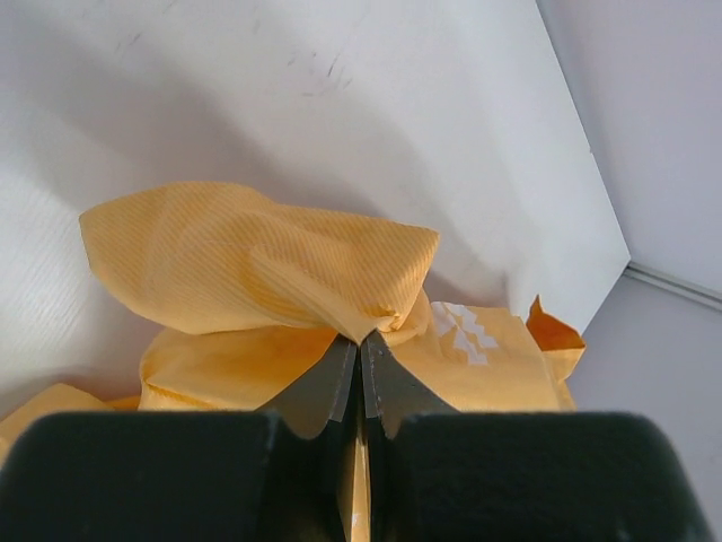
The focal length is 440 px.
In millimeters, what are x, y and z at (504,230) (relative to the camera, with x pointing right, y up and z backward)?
(198, 66, -618)

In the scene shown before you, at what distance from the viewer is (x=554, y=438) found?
3.2 centimetres

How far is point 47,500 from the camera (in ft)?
0.098

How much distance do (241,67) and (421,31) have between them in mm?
183

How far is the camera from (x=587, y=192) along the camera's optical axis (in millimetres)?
724

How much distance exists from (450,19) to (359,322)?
402 mm

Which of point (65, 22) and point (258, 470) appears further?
point (65, 22)

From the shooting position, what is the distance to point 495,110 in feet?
1.689

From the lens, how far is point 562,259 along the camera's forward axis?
0.759 meters

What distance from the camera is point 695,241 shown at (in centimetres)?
79.0

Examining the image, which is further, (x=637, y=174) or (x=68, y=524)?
(x=637, y=174)

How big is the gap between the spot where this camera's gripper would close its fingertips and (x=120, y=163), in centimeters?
24.9

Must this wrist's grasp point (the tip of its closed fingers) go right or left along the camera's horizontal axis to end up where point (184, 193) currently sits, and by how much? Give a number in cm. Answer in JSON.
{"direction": "left", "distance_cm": 7.1}

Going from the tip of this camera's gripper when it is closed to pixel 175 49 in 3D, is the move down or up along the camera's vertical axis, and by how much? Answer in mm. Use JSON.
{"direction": "up", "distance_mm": 173}

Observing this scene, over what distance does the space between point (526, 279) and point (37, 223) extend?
2.082ft

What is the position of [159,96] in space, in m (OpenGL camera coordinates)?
(-0.141, 0.126, -0.304)

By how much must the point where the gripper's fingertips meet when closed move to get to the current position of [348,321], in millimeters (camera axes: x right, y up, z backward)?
(-3, 4, 10)

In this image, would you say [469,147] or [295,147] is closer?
[295,147]

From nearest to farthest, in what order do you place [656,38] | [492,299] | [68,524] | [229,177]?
1. [68,524]
2. [229,177]
3. [656,38]
4. [492,299]

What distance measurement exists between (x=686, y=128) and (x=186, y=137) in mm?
601

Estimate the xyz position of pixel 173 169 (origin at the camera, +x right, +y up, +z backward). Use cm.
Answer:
(-14.2, 8.1, -32.9)

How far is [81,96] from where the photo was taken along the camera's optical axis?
0.279 metres

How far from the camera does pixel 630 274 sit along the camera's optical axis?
1030 mm

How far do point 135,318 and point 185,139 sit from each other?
0.147m

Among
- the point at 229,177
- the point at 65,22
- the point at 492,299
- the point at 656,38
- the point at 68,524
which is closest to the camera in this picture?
the point at 68,524

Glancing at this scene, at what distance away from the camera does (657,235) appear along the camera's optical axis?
853 millimetres

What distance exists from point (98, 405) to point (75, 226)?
0.465 feet
